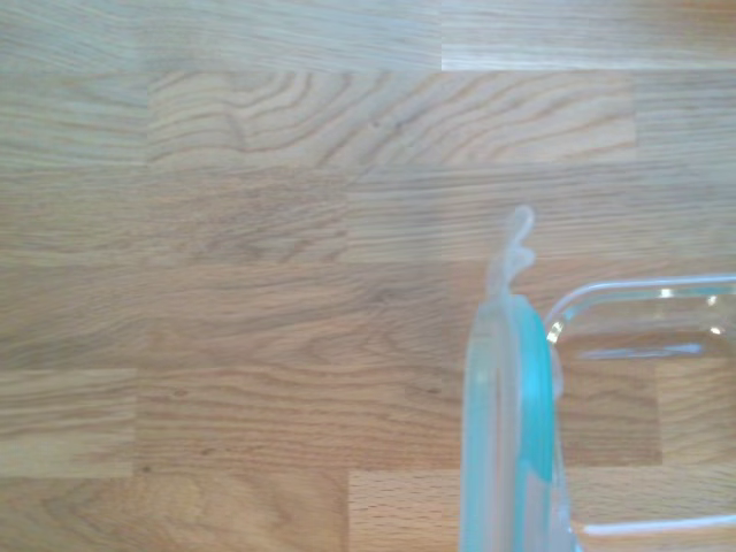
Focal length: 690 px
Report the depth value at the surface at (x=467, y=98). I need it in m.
0.359

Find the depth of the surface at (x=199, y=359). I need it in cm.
33.2

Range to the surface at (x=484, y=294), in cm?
34.2

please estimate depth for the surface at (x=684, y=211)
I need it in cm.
35.2

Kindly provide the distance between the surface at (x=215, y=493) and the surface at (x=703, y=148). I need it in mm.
297

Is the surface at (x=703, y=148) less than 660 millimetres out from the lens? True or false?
true

